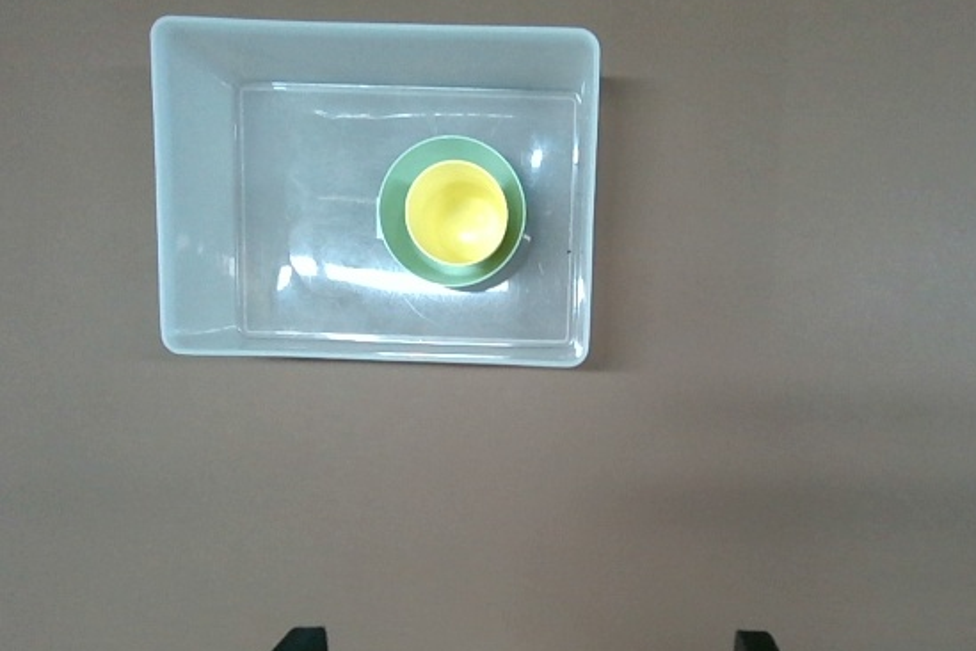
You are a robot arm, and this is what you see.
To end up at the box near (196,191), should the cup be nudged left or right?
left
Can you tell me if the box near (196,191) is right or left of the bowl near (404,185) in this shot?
left
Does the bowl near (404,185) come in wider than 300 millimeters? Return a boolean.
false
